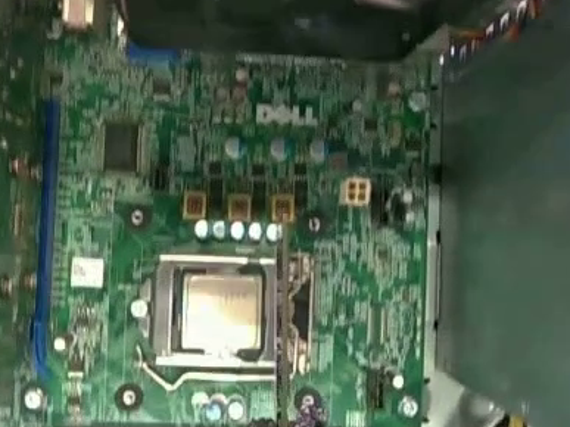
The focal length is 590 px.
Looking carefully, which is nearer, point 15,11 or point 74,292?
point 15,11

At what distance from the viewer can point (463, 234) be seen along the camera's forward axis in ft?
0.806

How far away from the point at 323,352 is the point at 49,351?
0.114m

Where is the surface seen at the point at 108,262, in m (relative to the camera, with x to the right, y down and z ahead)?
(-0.074, 0.021, 0.240)

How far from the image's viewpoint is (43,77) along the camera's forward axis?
8.78 inches

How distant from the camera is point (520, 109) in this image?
0.664 ft

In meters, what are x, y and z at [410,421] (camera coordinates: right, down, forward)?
(0.053, 0.089, 0.253)

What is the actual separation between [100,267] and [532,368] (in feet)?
0.540

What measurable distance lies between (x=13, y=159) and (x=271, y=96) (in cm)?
11.0

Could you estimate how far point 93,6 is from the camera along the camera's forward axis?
0.715 feet

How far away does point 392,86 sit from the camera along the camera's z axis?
0.846 ft

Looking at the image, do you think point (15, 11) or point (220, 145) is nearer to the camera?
point (15, 11)

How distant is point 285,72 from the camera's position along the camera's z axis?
0.829ft

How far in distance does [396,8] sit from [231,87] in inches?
3.57

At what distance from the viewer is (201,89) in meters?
0.248

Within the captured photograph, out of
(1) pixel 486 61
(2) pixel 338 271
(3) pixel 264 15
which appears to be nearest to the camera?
(3) pixel 264 15

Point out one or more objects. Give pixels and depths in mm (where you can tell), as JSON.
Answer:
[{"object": "memory stick", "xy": [285, 340]}, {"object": "chip socket", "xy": [218, 311], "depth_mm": 239}]

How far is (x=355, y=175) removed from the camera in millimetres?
255
